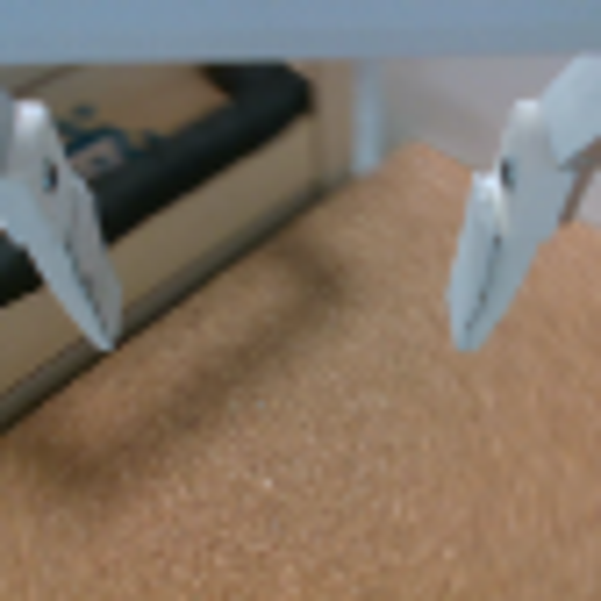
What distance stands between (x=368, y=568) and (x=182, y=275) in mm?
229

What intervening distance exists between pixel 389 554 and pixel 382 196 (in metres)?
0.273

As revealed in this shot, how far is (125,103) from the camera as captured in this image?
0.410 m

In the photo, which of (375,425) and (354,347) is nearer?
(375,425)

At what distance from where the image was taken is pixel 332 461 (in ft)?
1.371

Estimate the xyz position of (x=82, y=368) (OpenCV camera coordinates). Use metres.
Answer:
(-0.143, 0.042, 0.480)

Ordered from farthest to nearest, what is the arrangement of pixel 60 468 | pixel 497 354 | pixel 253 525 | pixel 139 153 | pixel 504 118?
pixel 504 118, pixel 497 354, pixel 60 468, pixel 253 525, pixel 139 153

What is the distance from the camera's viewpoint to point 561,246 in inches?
20.28

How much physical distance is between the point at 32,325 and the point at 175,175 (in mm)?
143

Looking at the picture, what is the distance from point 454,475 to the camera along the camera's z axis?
408 millimetres

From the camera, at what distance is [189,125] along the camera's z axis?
37.5 centimetres

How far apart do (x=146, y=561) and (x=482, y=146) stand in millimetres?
376

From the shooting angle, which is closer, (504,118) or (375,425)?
(375,425)

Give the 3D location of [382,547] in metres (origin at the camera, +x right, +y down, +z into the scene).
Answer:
(0.038, 0.125, 0.384)

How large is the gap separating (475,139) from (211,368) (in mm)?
270

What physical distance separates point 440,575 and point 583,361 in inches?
6.36

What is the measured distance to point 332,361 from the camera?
1.519 ft

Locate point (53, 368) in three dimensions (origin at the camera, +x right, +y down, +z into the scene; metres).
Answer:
(-0.156, 0.041, 0.464)

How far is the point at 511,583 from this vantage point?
0.368 m

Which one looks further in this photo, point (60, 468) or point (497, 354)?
point (497, 354)

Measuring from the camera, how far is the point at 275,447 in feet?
1.398

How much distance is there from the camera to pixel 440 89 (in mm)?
581

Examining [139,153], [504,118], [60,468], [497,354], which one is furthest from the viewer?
[504,118]
